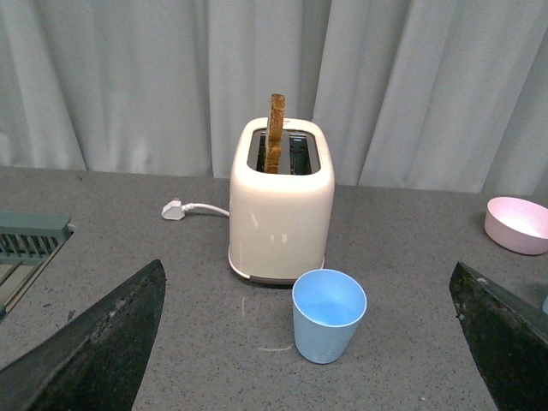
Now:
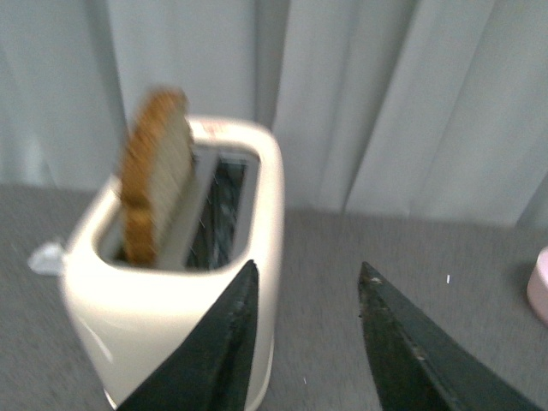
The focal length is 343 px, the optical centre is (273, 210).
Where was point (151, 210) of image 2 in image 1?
[281, 145]
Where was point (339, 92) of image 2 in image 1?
[353, 100]
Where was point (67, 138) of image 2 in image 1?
[169, 137]
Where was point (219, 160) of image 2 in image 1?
[289, 137]
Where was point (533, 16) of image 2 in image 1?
[468, 51]
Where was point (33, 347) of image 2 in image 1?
[178, 254]
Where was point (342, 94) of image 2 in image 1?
[355, 101]
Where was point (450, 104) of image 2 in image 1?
[424, 104]
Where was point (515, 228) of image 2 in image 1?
[480, 193]
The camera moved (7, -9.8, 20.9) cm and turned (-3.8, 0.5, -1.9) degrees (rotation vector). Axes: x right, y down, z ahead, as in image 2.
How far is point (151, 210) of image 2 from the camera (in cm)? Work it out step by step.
Same point in image 1: (281, 145)
Lens distortion: small
Corrected for the turn = (281, 145) rotated by (3.8, -0.5, 1.9) degrees = (281, 121)
Shift in x = 281 - 151 = 130 px
Pixels from centre = 281 - 273 = 8 px
Depth = (focal length · move right - pixels from centre · move ahead) / shift = (343 · 7 - 8 · 20.9) / 130 = (2401 - 167.2) / 130 = 2233.8 / 130 = 17.2 cm
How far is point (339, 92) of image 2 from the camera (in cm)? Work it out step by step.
Same point in image 1: (353, 100)
Lens distortion: small
Corrected for the turn = (353, 100) rotated by (3.8, -0.5, 1.9) degrees = (356, 77)
Shift in x = 356 - 339 = 17 px
Pixels from centre = 356 - 273 = 83 px
Depth = (focal length · move right - pixels from centre · move ahead) / shift = (343 · 7 - 83 · 20.9) / 17 = (2401 - 1734.7) / 17 = 666.3 / 17 = 39.2 cm
